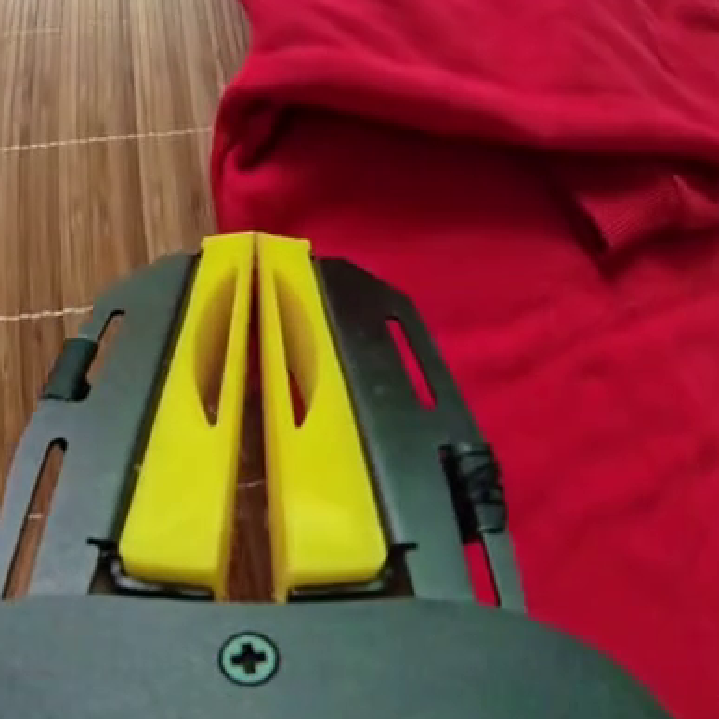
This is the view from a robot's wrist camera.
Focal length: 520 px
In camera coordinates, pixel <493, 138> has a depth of 8.6in.
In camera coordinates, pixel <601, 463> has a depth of 8.9in.
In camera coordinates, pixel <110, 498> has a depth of 2.7in.
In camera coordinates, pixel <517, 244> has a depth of 9.1in.
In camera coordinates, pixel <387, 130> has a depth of 8.4in.
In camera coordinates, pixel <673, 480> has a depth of 9.5in.
